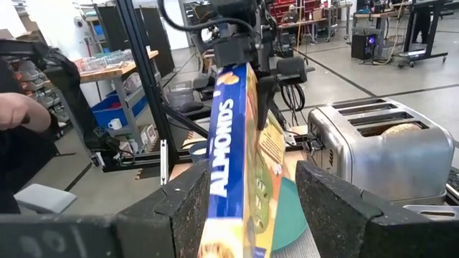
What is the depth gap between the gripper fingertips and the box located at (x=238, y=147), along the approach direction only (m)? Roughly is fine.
0.15
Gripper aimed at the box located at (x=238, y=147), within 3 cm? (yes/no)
No
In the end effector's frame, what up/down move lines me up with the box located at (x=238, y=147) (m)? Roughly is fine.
down: 0.06
